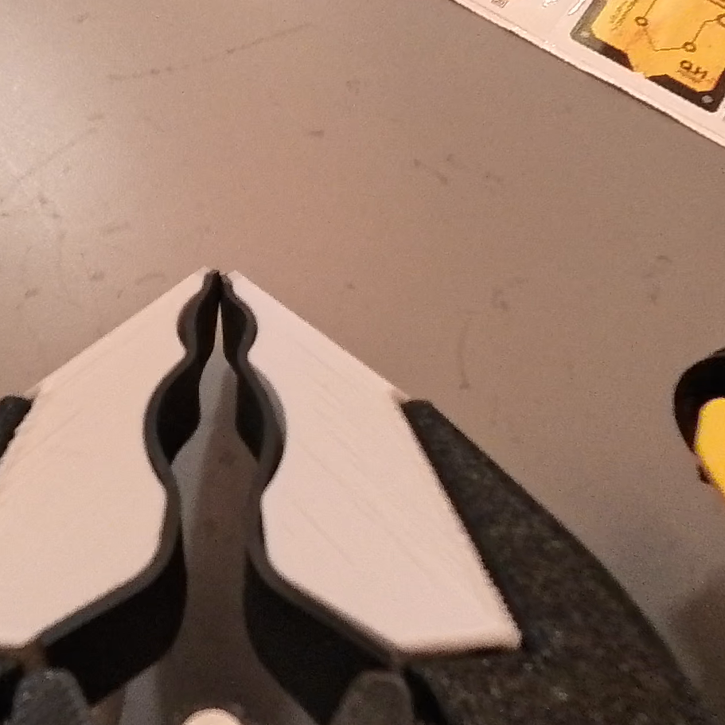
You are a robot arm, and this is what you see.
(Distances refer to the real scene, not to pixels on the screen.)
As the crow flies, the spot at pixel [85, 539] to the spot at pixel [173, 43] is 18 centimeters.
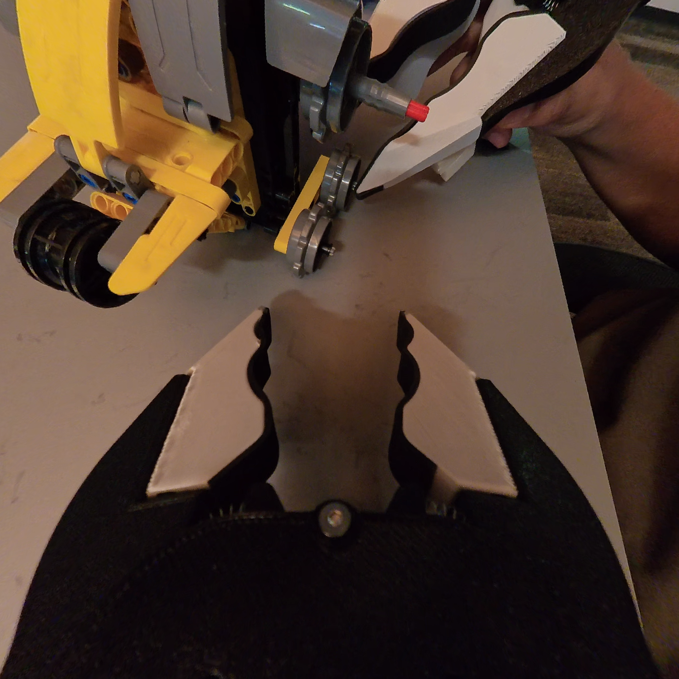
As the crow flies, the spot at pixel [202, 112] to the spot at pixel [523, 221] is 22 centimeters.
